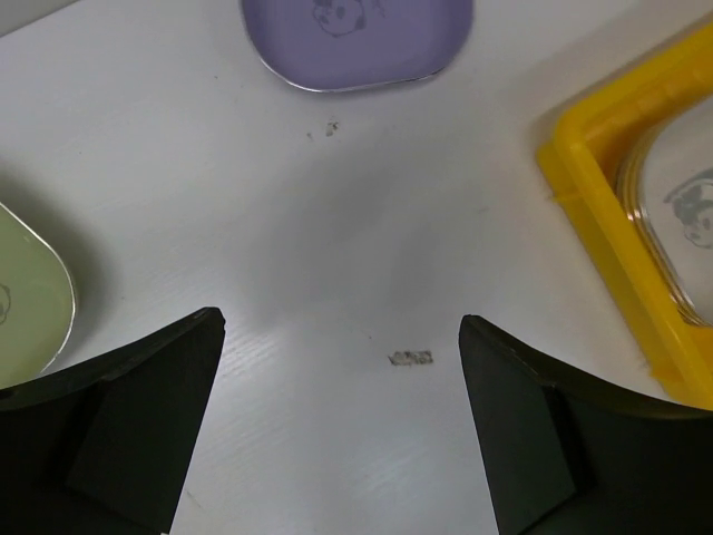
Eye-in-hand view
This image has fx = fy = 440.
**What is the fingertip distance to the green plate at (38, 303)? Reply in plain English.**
The straight-line distance between the gripper tips and the green plate at (38, 303) is 23.0 cm.

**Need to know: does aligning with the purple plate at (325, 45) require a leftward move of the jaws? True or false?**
true

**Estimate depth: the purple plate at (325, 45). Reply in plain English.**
The camera sees the purple plate at (325, 45) at a depth of 29.1 cm.

